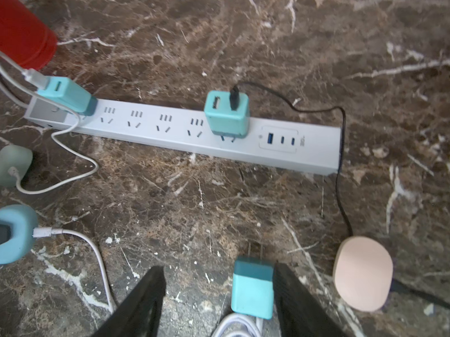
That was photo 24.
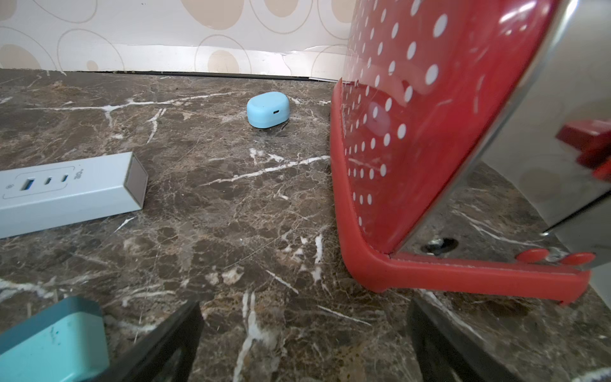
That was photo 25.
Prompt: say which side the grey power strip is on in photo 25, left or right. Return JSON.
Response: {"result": "left"}

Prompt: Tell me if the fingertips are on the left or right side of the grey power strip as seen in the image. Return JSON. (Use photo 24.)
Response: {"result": "left"}

